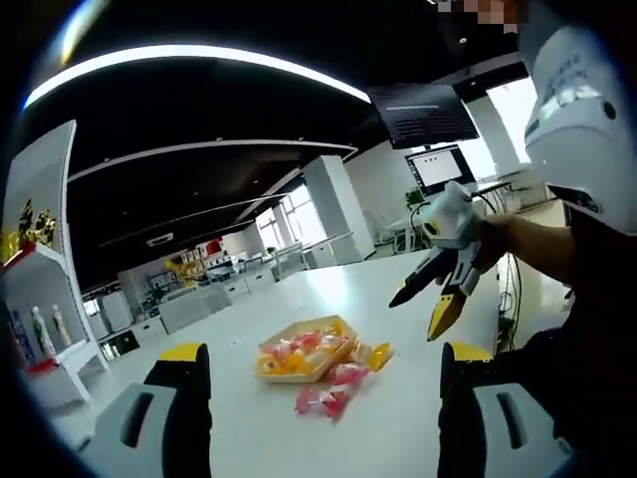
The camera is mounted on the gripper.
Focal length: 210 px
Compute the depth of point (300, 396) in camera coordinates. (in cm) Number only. 23
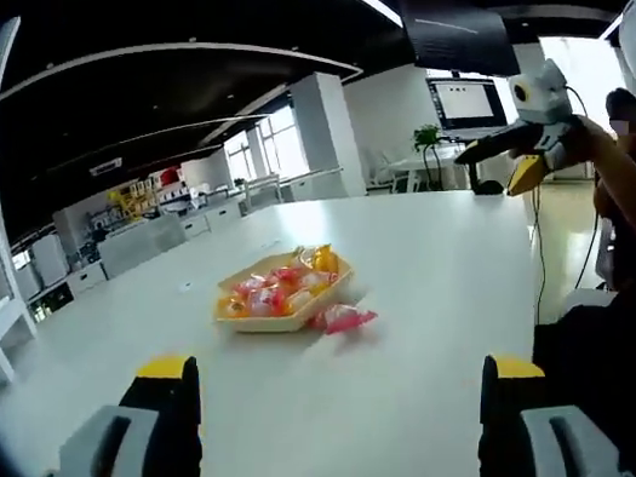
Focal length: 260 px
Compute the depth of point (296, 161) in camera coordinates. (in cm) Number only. 506
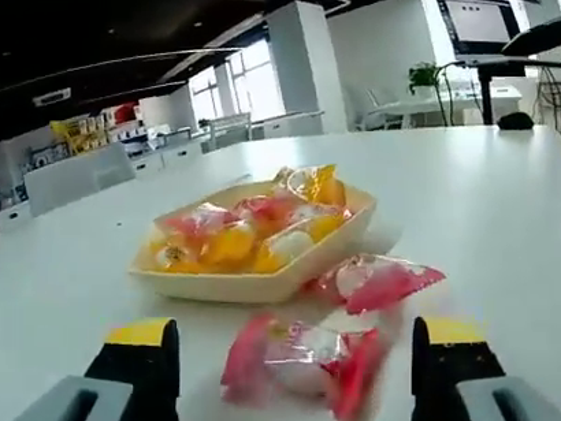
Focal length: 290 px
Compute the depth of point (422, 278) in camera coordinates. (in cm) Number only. 13
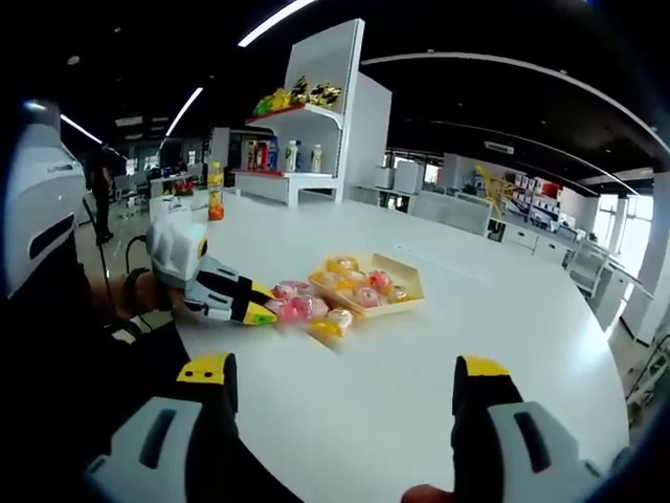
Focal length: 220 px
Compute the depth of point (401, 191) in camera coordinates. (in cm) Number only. 256
